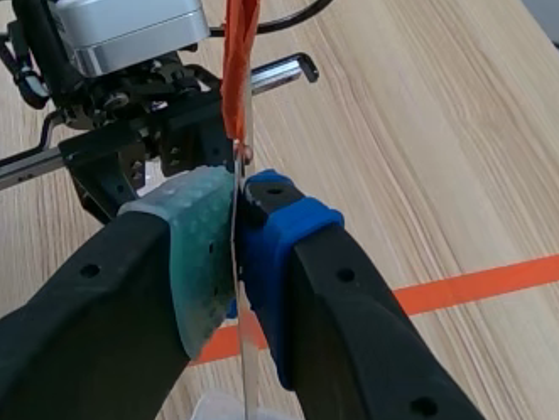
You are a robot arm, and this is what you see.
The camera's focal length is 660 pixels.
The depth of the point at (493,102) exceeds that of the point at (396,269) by 4.1 inches.
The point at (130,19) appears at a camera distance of 7.8 inches.
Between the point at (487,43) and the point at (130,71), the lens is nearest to the point at (130,71).
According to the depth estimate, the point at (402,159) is 20.3 inches from the camera.
